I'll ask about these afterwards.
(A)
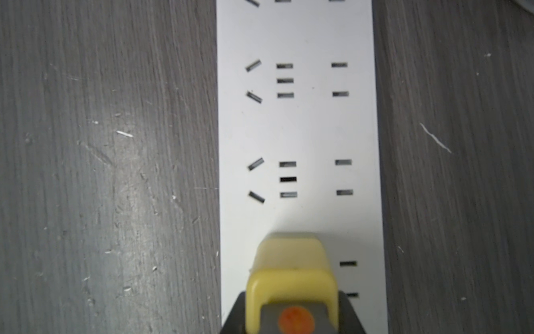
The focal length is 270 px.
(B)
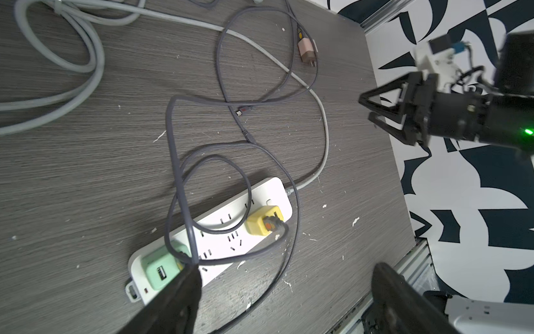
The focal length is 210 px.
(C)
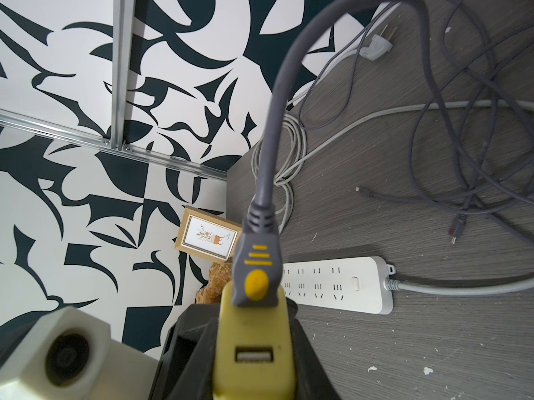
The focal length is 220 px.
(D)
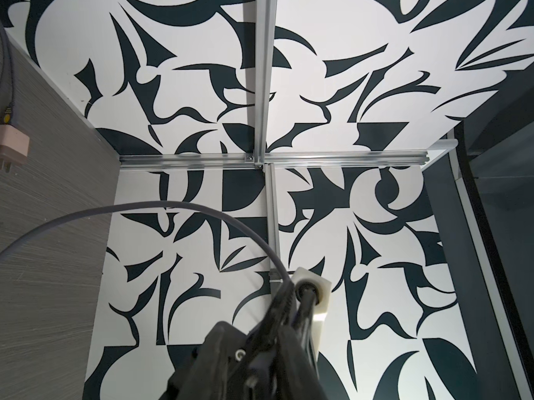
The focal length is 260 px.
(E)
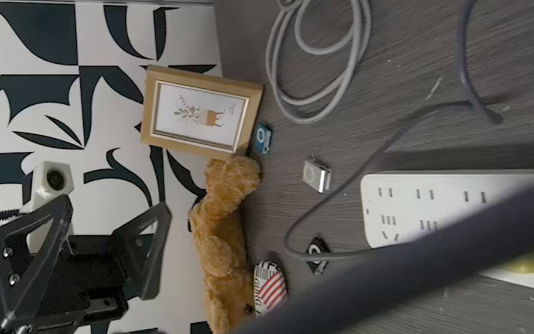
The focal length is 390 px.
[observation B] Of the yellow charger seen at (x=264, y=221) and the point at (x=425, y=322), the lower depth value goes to the point at (x=425, y=322).
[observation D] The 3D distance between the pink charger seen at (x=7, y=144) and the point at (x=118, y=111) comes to 11.2 in.
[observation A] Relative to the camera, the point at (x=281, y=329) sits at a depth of 2.7 in.
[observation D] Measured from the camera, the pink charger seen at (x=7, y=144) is 13.5 in away.
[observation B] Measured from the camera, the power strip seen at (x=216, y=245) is 11.6 in away.
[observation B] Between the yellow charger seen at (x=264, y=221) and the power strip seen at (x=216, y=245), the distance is 2.9 in.
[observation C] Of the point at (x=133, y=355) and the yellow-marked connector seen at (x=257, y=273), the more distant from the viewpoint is the point at (x=133, y=355).
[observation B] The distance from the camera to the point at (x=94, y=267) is 9.9 in.
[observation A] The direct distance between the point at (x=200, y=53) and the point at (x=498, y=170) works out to 6.7 in.
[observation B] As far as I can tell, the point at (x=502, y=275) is 22.3 in from the camera.
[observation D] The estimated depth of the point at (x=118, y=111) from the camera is 23.6 in.
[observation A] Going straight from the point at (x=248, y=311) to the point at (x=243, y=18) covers 4.4 in.
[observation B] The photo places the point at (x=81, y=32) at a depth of 10.5 in.
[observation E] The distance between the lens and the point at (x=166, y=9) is 32.4 in.
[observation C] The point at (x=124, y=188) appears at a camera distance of 28.8 in.
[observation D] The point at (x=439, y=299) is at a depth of 29.0 in.
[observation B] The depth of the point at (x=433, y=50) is 11.1 in.
